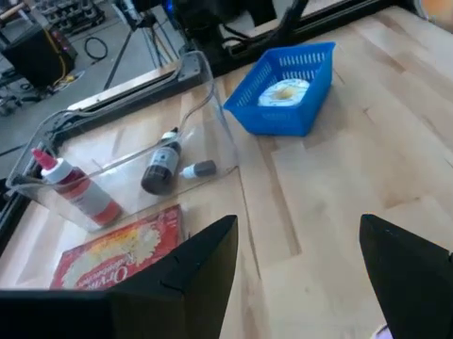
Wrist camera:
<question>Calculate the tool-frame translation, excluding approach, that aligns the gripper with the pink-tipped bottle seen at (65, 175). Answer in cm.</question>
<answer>24.4 to the left; 6.5 down</answer>
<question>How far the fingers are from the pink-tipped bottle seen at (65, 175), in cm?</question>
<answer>33.7</answer>
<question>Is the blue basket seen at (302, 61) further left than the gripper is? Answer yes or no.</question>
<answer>no</answer>
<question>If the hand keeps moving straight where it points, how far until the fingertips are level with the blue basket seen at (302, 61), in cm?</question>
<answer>39.3</answer>
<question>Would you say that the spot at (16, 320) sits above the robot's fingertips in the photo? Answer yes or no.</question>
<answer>no</answer>
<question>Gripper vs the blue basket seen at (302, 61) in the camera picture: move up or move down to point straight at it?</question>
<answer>up</answer>
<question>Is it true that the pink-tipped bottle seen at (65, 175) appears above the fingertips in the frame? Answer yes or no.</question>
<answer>yes</answer>
